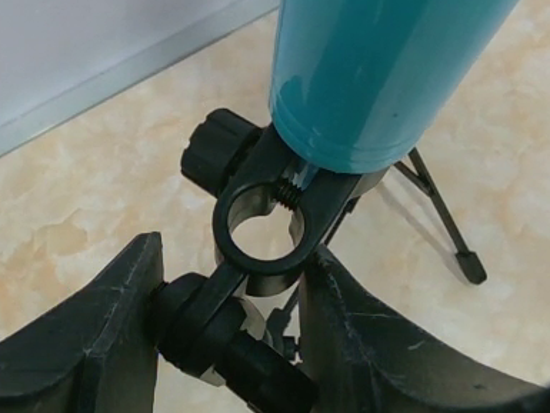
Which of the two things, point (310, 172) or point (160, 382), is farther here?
point (160, 382)

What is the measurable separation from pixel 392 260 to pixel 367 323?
316 mm

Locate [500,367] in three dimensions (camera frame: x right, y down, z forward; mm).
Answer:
(133, 96, 382)

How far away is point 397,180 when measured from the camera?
425 mm

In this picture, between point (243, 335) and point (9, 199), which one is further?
point (9, 199)

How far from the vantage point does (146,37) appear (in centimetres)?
47.2

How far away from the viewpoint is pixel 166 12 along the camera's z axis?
465 mm

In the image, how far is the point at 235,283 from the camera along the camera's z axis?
118mm

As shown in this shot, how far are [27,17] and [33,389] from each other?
1.266 feet

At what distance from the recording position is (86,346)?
3.26 inches

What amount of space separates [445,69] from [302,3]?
0.02 m

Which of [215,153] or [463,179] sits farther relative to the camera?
[463,179]

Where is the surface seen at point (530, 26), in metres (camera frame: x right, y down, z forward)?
(0.192, -0.136, 0.473)

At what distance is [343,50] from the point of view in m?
0.09

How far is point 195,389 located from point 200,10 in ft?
0.94

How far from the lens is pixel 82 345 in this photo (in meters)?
0.08

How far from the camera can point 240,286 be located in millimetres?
120

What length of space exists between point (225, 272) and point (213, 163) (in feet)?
0.07

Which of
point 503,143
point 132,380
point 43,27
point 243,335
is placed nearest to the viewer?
point 132,380

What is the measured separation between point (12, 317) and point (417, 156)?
285 mm

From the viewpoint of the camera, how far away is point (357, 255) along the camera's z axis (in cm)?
40.6

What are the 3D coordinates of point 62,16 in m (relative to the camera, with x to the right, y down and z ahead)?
(-0.146, -0.130, 0.407)

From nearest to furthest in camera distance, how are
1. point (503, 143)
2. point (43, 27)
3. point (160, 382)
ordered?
point (160, 382), point (43, 27), point (503, 143)
